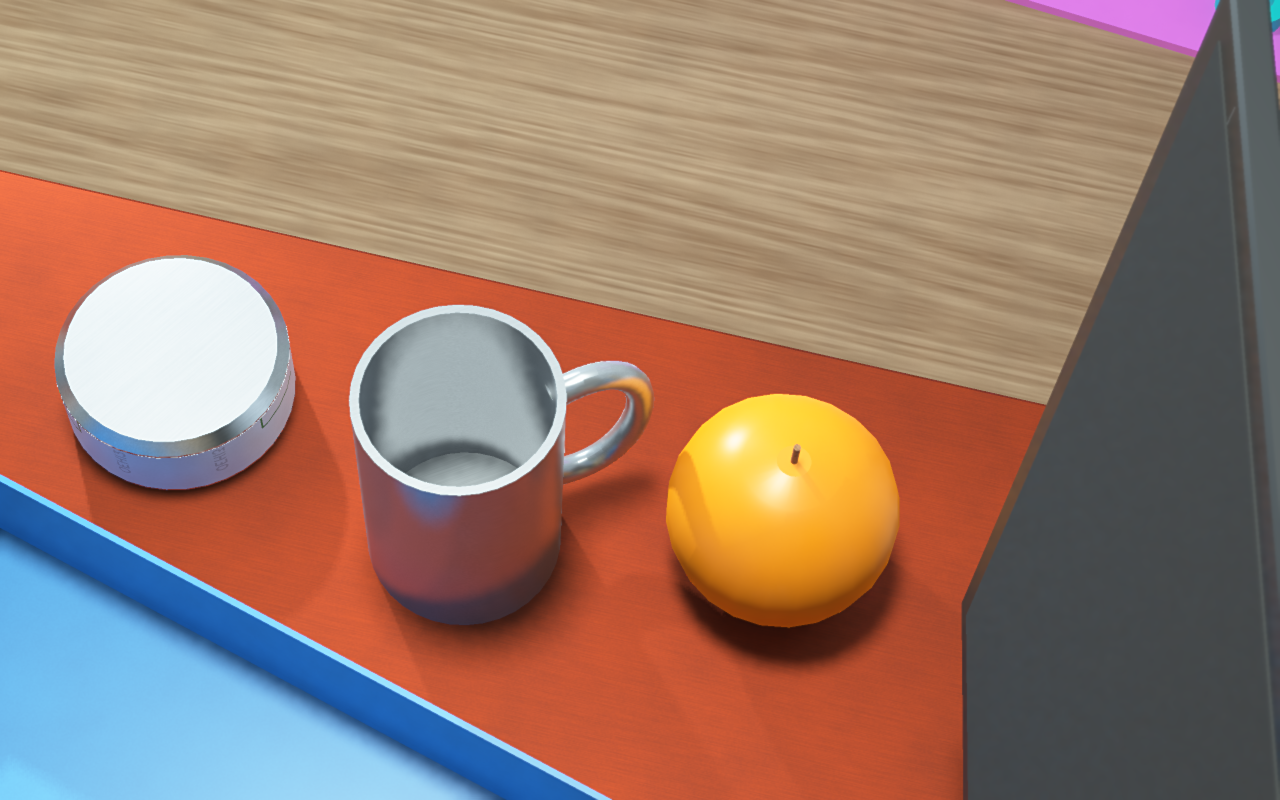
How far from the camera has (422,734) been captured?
780 millimetres

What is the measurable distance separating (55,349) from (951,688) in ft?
1.141

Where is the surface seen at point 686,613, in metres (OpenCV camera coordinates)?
(0.017, 0.078, 0.833)

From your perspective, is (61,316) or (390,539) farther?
(61,316)

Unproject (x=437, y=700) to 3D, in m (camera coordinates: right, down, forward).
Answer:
(-0.072, 0.107, 0.812)

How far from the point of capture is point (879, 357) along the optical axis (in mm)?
1736

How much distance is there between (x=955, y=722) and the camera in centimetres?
81.7

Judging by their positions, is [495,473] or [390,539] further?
[495,473]

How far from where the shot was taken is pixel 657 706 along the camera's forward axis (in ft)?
2.674

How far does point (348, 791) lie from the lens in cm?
79.1

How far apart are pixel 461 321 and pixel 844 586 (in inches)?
6.27

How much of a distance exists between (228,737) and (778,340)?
98.6cm

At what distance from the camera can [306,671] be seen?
788 mm

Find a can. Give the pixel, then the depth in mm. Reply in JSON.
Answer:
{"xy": [176, 372], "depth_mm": 830}

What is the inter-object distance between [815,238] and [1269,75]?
1340 millimetres

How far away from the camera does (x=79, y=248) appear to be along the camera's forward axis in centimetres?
89.4

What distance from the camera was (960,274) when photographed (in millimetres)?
1775
